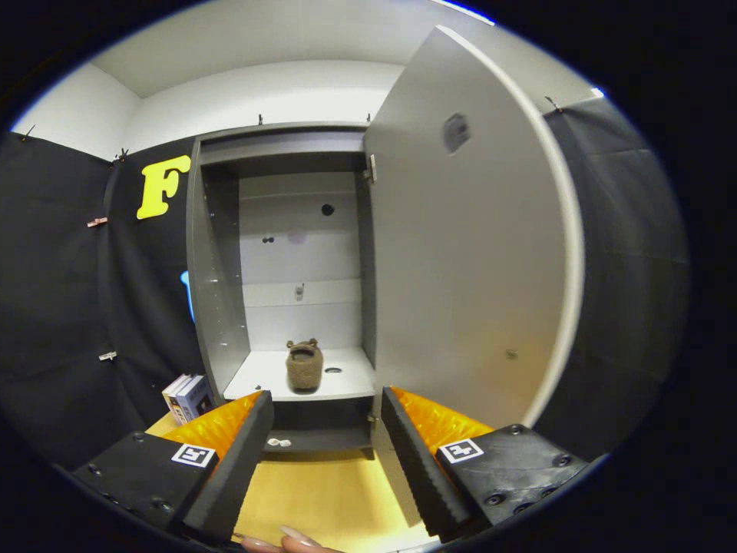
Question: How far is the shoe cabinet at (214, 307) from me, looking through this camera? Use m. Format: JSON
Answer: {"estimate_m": 0.448}

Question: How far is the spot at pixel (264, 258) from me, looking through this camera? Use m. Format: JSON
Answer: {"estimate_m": 0.679}

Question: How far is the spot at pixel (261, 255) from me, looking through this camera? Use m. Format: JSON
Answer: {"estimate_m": 0.676}

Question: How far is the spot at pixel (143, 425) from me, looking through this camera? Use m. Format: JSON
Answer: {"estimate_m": 0.543}

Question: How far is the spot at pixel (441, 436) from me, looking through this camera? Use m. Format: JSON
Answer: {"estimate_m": 0.083}

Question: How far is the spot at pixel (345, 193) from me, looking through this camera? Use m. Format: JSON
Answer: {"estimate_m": 0.712}

